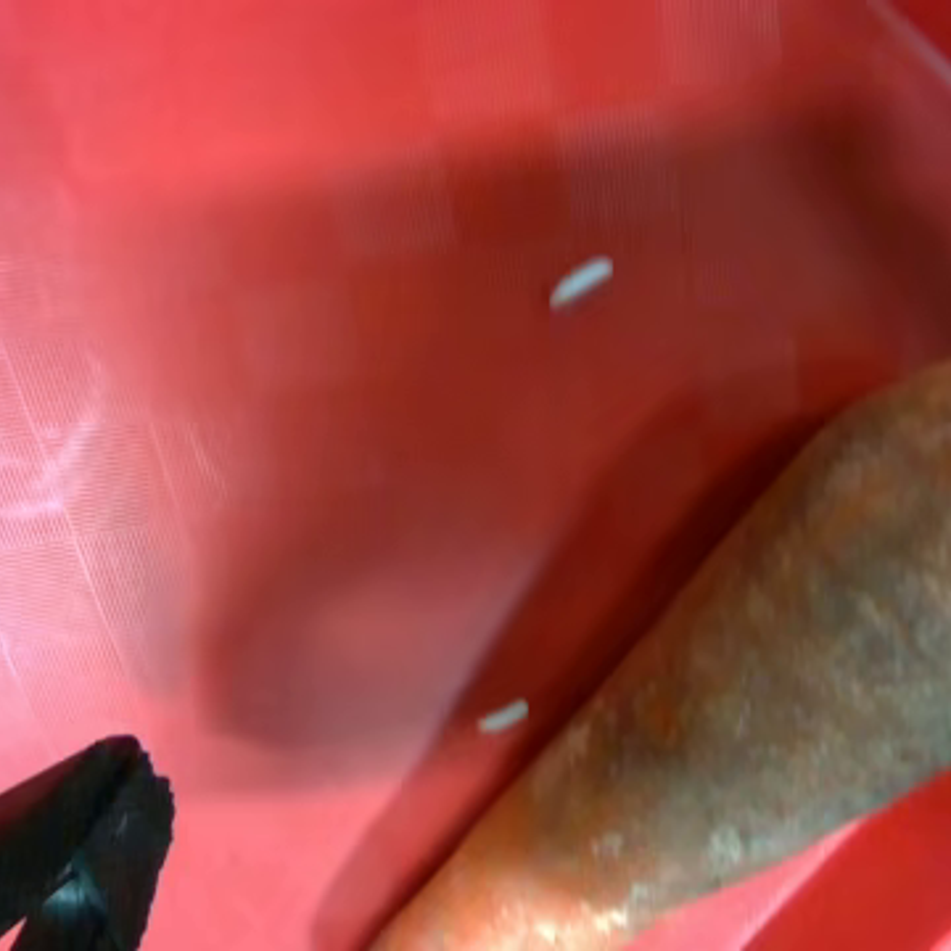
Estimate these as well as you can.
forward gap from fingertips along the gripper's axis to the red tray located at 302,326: 0.022 m
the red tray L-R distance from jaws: left by 0.029 m
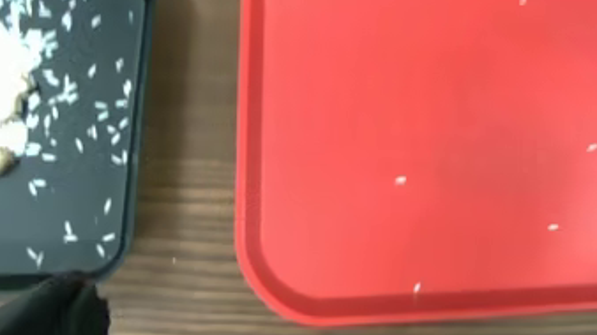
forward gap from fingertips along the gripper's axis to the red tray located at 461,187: 0.223 m
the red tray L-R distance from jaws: right by 0.051 m
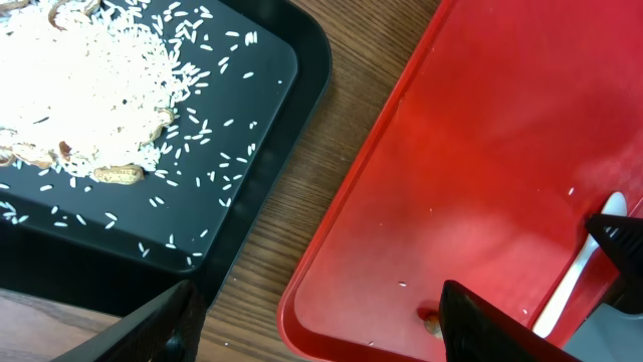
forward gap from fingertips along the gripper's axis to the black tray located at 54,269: 0.067 m
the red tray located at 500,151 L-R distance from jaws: right by 0.138 m
